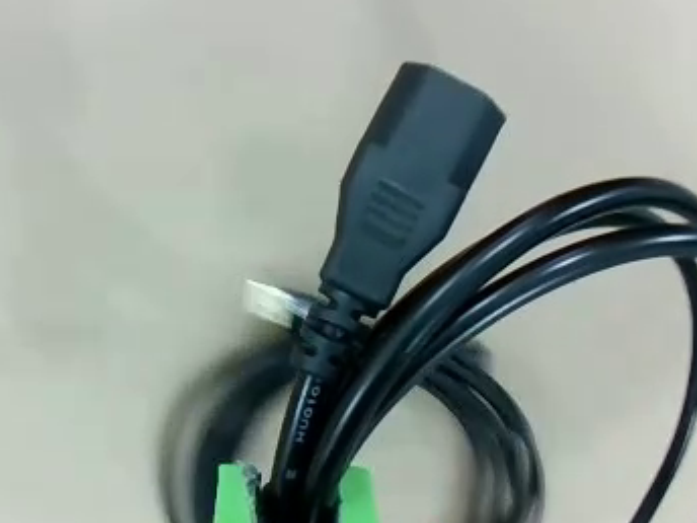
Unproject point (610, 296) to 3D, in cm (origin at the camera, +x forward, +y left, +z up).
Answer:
(31.9, -11.9, -1.5)

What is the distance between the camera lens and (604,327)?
320mm

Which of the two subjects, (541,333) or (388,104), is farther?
(541,333)

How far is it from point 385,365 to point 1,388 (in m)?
0.200

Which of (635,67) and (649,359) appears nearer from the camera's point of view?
(635,67)

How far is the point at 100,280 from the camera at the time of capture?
0.267 m

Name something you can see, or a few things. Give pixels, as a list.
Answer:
- lifted cable (673, 329)

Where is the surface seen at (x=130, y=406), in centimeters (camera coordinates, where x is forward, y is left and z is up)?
(27.7, 8.6, -5.7)

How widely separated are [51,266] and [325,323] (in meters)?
0.174

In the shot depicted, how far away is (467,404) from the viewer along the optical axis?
28.8 cm

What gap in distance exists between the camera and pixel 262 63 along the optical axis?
0.886ft

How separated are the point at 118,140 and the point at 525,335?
0.186 metres

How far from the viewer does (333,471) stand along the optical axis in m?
0.129

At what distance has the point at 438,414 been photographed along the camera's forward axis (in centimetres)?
30.5

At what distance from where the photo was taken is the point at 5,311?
26.0cm

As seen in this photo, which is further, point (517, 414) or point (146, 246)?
point (517, 414)

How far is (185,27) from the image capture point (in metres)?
0.262

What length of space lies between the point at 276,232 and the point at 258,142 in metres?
0.035
